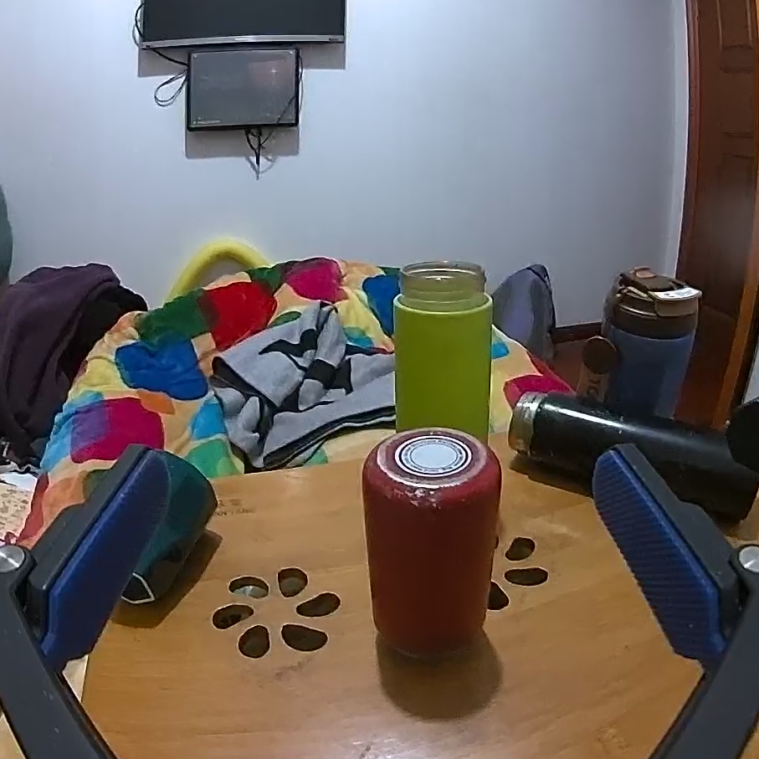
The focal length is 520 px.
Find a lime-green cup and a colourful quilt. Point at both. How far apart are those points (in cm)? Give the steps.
Lime-green cup: pixel (443, 348), depth ~ 30.5 cm
Colourful quilt: pixel (182, 364), depth ~ 84.5 cm
Gap across the image ~ 39.1 cm
Depth gap = 84.5 - 30.5 = 54.0 cm
Distance = sqrt(gap across the image**2 + depth gap**2) = sqrt(39.1**2 + 54.0**2) = 66.7 cm
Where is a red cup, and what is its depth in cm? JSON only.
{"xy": [430, 545], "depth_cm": 19.5}
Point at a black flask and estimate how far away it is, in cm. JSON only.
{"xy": [581, 431], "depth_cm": 37.1}
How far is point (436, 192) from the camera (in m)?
2.064
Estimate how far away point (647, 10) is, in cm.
207.5
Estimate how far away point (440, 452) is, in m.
0.216
